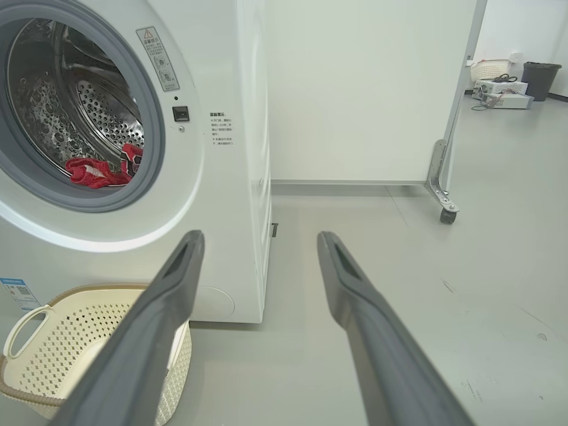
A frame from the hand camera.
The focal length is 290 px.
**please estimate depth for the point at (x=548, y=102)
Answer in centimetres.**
265.8 centimeters

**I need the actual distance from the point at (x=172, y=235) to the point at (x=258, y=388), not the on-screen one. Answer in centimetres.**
32.0 centimeters

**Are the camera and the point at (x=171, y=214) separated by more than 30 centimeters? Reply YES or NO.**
YES

